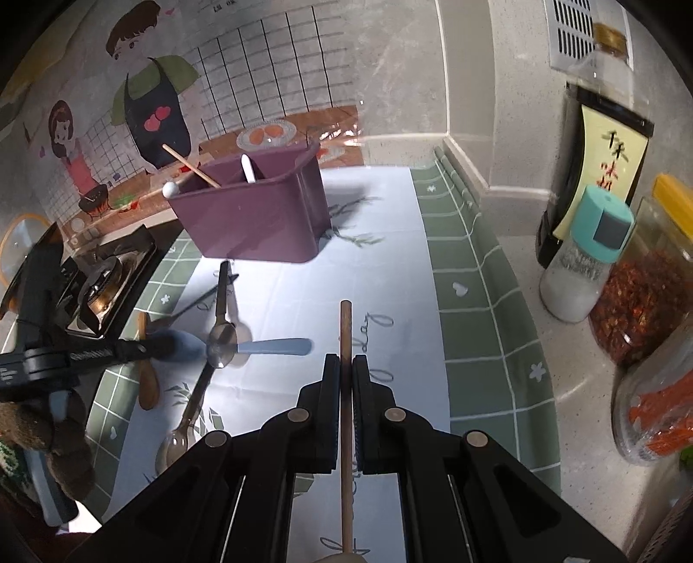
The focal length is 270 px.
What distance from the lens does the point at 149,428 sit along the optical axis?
0.18 meters

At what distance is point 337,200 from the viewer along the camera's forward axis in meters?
0.36

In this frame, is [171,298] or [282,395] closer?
[282,395]

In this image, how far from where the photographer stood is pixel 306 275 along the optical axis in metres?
0.28

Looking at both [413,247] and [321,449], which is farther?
[413,247]

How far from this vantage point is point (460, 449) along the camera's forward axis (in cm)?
6.2

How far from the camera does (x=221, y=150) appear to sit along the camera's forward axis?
41.8cm

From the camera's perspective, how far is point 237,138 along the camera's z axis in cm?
39.9

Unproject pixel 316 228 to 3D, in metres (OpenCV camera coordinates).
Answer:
(-0.033, -0.073, 0.287)

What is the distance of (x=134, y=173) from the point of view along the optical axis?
437 mm

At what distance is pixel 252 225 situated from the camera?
260 millimetres

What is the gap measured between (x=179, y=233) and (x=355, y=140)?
0.34m

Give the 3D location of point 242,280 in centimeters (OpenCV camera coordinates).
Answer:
(-11.8, -1.6, 28.8)

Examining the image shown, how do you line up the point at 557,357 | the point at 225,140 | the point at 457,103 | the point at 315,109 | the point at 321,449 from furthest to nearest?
1. the point at 225,140
2. the point at 315,109
3. the point at 457,103
4. the point at 557,357
5. the point at 321,449

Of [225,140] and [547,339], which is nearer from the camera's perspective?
[547,339]

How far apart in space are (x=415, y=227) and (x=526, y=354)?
0.19m

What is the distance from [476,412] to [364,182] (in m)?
0.35

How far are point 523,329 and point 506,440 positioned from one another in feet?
0.28

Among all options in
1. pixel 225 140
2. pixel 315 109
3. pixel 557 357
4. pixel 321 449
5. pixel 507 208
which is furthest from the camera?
pixel 225 140

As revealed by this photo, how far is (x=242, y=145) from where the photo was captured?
41.0cm

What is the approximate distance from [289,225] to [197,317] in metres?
0.14

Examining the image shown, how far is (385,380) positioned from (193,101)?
53.6 cm

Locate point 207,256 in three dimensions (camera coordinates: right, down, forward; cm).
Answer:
(-19.0, -5.2, 32.8)
